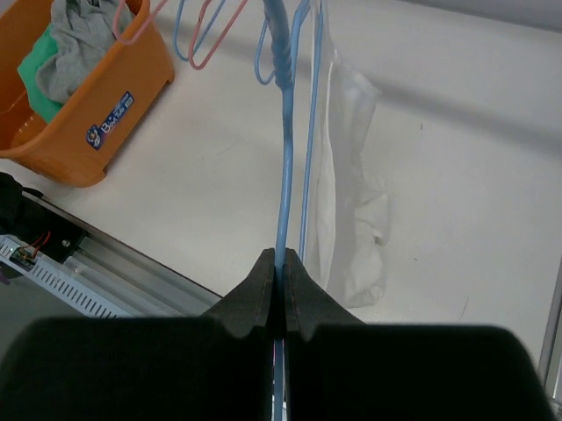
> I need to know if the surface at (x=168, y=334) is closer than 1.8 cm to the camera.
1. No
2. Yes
1.
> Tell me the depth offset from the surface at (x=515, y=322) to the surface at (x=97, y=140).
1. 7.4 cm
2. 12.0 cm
2.
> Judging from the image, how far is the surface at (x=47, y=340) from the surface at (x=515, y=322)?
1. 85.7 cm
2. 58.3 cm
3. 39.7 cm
2.
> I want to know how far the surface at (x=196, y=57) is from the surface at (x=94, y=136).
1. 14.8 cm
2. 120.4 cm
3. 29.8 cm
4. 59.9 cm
3.
